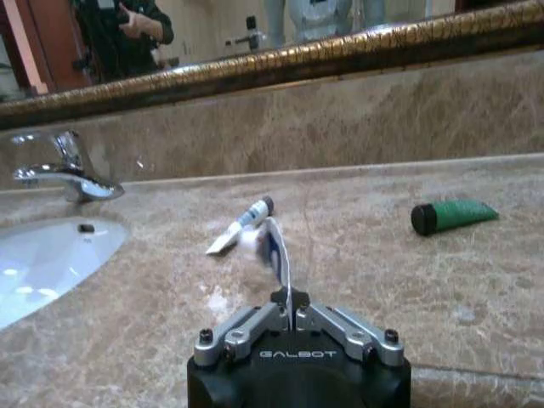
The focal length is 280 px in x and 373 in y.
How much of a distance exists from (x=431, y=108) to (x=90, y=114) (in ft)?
2.392

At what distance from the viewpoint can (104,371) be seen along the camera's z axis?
23.3 centimetres

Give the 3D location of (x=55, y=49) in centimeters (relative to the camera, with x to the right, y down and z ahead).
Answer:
(-163.5, -89.9, 206.7)

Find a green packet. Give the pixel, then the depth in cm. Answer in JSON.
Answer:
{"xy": [450, 216], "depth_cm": 31.6}

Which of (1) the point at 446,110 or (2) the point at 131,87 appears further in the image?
(2) the point at 131,87

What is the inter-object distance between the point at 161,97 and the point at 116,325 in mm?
423

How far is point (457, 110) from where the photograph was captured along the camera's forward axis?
465 millimetres

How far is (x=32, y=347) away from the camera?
0.269m

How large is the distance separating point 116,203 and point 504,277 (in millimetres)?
629

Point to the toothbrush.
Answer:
(274, 246)

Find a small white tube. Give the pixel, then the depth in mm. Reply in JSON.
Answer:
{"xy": [241, 224], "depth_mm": 375}

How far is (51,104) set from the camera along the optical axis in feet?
2.164

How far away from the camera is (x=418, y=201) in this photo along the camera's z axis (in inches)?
15.39

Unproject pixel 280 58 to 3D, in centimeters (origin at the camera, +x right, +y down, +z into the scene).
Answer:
(1.2, -20.7, 50.4)

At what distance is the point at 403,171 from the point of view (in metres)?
0.483

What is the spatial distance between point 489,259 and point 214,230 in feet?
1.090

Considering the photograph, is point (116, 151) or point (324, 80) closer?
point (324, 80)

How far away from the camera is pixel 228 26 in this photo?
8.802ft

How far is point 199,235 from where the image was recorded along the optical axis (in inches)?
15.93

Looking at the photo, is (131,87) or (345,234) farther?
(131,87)
